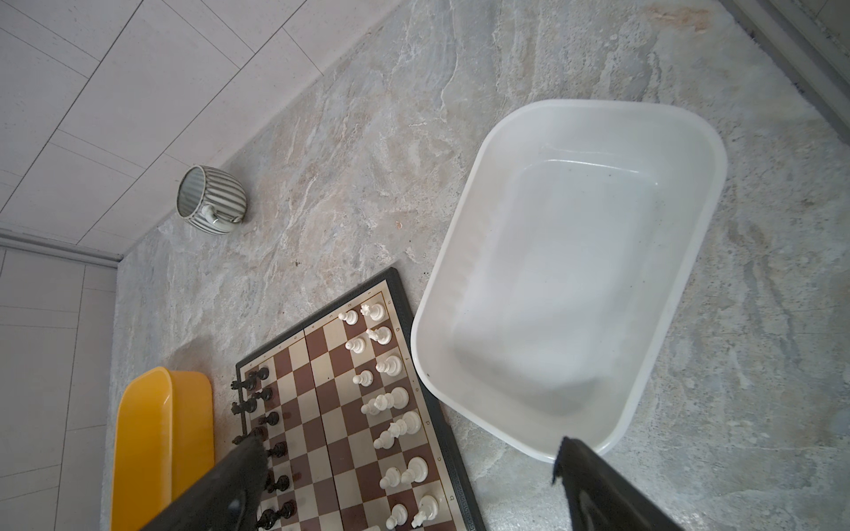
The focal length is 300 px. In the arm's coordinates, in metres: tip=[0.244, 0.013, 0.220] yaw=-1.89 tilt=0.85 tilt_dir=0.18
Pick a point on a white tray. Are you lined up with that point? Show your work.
White tray: at (574, 276)
Spot straight below the gripper: (516, 398)
Gap right in the picture ≈ 0.060 m
Gap up in the picture ≈ 0.100 m
Picture right, in the arm's axes = (cos(yaw), sin(yaw)) = (cos(-1.89), sin(-1.89)) = (-0.314, -0.949)
Picture up, in the arm's axes = (-sin(yaw), cos(yaw)) = (0.949, -0.314)
Move = gap right × picture right + gap up × picture up = 0.060 × (-0.314, -0.949) + 0.100 × (0.949, -0.314) = (0.076, -0.088) m
Target = tip + move = (0.244, 0.013) + (0.076, -0.088) = (0.320, -0.075) m
Distance to move = √(0.076² + (-0.088)²) = 0.116 m
Lined up (within 0.02 m)? 0.116 ≥ 0.02, so no
